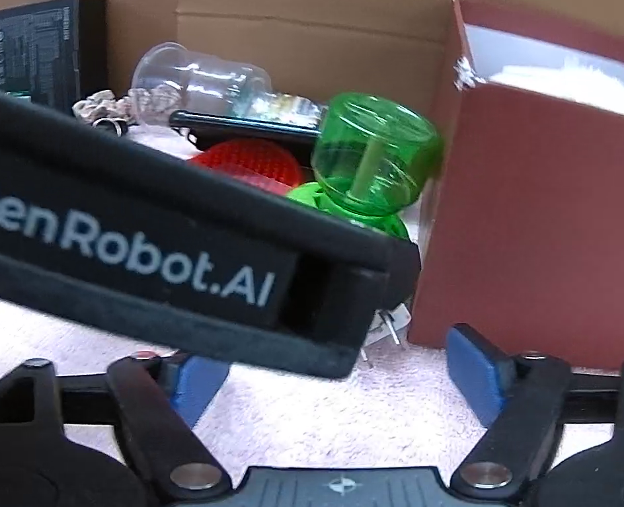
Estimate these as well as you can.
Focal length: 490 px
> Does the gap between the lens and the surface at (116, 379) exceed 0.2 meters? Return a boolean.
false
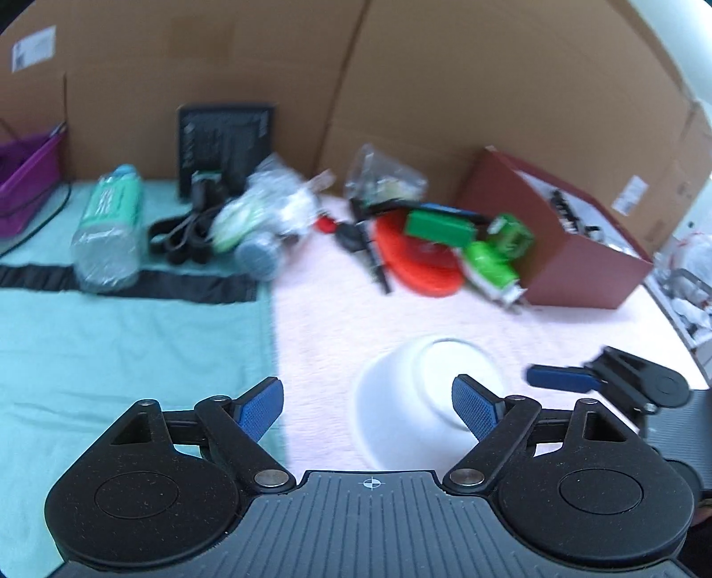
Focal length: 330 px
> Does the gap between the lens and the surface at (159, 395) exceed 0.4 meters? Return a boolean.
false
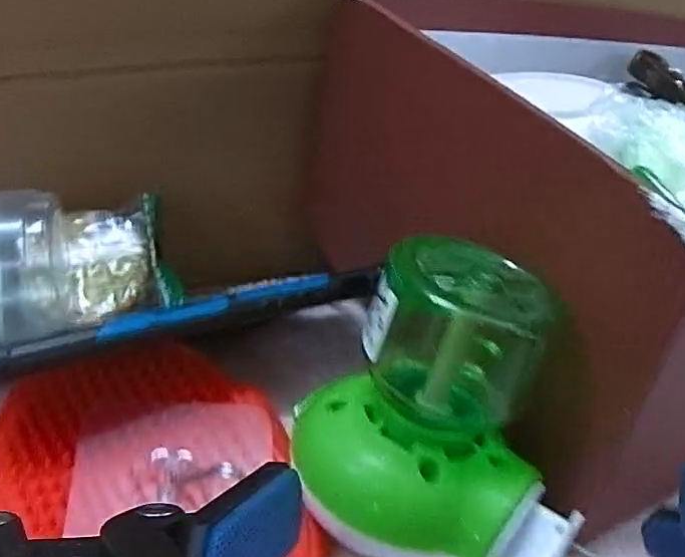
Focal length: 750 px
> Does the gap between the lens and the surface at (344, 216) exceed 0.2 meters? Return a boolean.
true
